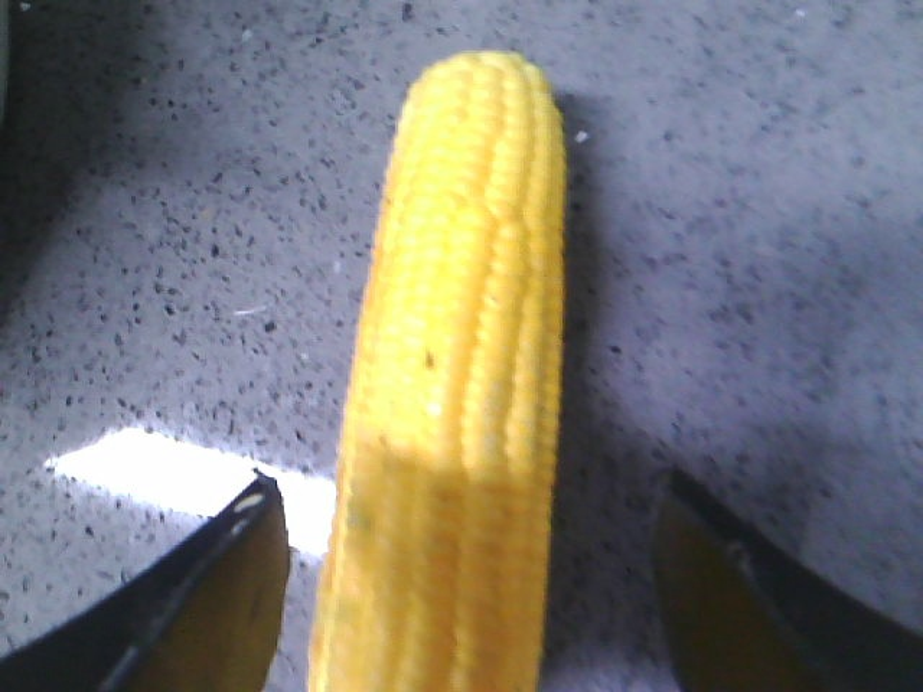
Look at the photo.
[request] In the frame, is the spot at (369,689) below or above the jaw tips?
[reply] Below.
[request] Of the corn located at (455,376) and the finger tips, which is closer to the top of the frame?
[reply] The corn located at (455,376).
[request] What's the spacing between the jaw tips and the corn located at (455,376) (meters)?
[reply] 0.033 meters.
